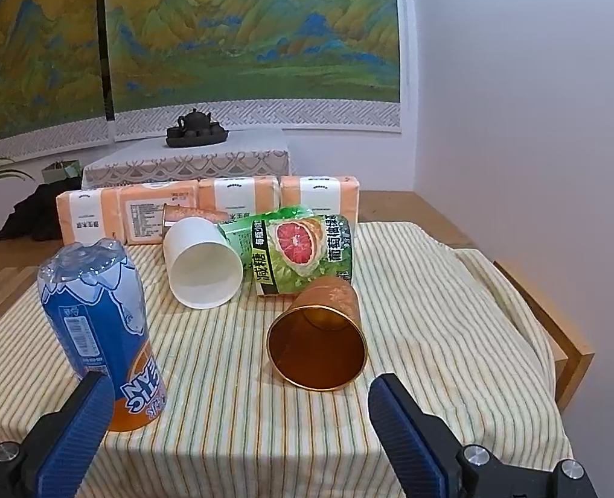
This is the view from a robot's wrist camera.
> Which is closest to the camera between the white paper cup at <201, 267> and the striped-cloth worktop at <238, 429>? Tell me briefly.
Going with the striped-cloth worktop.
> What's farther from the viewpoint: the upside-down blue-and-orange plastic bottle at <105, 328> or the green grapefruit-print bottle at <298, 249>? Tell me briefly.
It would be the green grapefruit-print bottle.
> Using depth, how far is the green grapefruit-print bottle at <298, 249> from the upside-down blue-and-orange plastic bottle at <105, 328>? Tell me briefly.
I'd say 0.203 m.
